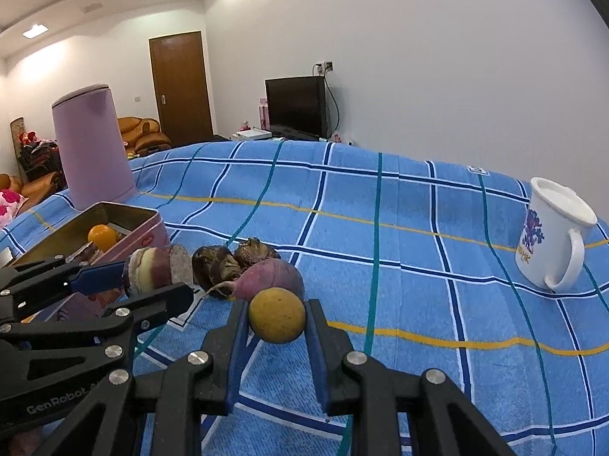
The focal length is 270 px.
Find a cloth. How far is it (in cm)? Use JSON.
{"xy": [448, 303], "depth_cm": 18.3}
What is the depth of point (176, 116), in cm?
384.0
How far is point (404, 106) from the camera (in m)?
1.181
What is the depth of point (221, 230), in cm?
30.9
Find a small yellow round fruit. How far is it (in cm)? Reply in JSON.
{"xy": [276, 312], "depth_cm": 10.9}
